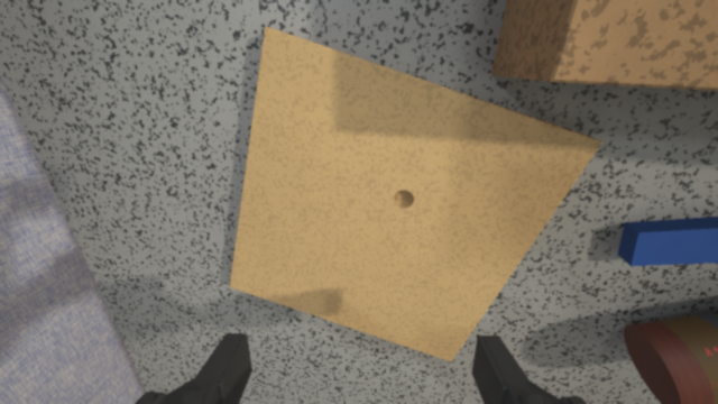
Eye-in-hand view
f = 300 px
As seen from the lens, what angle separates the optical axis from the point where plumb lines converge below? 26 degrees
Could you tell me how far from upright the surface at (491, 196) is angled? 90 degrees
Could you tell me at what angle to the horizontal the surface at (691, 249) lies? 0 degrees
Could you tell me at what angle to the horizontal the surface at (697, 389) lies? 22 degrees
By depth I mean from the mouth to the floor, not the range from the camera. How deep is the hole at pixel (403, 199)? 0.5 cm
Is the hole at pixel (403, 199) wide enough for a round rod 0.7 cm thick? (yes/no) Yes
